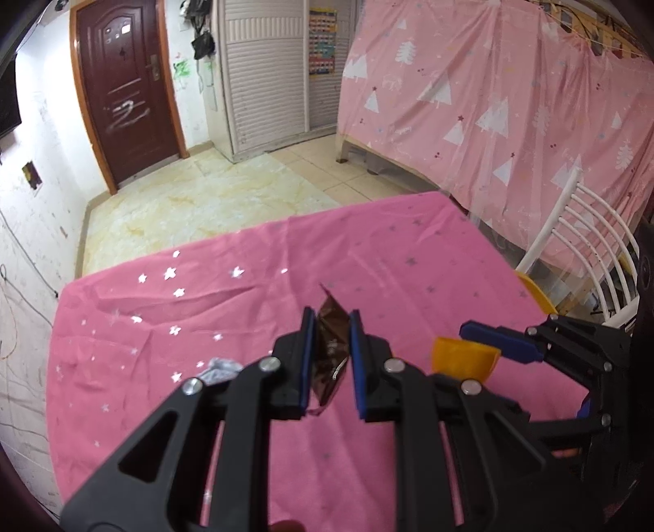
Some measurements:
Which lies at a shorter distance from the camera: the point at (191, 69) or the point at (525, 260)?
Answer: Looking at the point at (191, 69) and the point at (525, 260), what sits nearer the lens is the point at (525, 260).
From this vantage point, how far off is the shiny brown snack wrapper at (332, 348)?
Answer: The camera sees the shiny brown snack wrapper at (332, 348) at a depth of 11 centimetres.
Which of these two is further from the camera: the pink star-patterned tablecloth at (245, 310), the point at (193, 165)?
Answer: Measured from the camera, the farther of the pink star-patterned tablecloth at (245, 310) and the point at (193, 165) is the point at (193, 165).
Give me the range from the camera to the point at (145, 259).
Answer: The distance between the lens and the point at (145, 259) is 24 centimetres.
